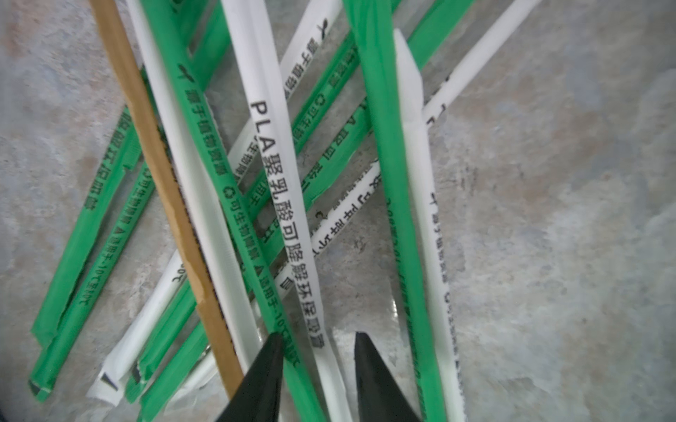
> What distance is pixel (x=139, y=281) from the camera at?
The scene depth at pixel (x=139, y=281) is 4.6 inches.
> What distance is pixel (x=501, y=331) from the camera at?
The scene depth at pixel (x=501, y=331) is 4.2 inches.
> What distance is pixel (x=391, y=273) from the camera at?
The scene depth at pixel (x=391, y=273) is 4.2 inches.
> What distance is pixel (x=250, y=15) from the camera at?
The scene depth at pixel (x=250, y=15) is 2.7 inches.
